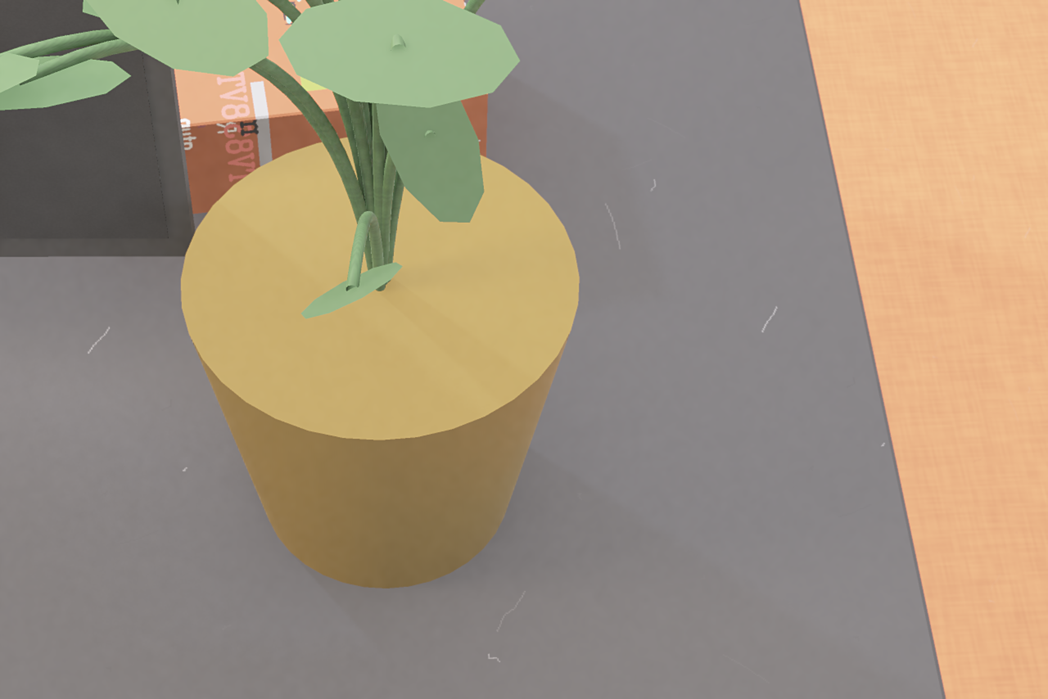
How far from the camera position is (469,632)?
842 mm

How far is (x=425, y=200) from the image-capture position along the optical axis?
684 mm

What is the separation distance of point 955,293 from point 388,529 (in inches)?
41.65

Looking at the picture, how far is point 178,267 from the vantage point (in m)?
0.950

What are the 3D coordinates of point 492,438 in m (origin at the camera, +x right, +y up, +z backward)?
(-0.011, -0.031, -0.769)

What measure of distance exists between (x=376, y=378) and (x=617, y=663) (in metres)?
0.161

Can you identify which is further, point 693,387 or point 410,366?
point 693,387

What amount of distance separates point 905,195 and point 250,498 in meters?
1.075

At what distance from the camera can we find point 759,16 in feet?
3.479

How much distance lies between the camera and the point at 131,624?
83.9 centimetres

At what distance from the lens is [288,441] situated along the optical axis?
75.6 cm

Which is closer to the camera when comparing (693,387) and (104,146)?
(104,146)

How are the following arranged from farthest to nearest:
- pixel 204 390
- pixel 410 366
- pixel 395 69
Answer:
pixel 204 390 > pixel 410 366 > pixel 395 69

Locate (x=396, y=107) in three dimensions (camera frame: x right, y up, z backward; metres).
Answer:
(-0.039, 0.074, -0.673)

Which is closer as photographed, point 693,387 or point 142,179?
point 142,179

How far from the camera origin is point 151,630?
2.749ft

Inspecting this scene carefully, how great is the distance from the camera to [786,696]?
0.829 m

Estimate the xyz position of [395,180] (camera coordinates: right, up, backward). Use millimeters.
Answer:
(-44, 57, -743)

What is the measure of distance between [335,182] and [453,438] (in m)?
0.120

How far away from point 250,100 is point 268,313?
191 mm

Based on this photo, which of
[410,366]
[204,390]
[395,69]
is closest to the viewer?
[395,69]

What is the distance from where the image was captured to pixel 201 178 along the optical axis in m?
0.952

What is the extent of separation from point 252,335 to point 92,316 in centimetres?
18.9
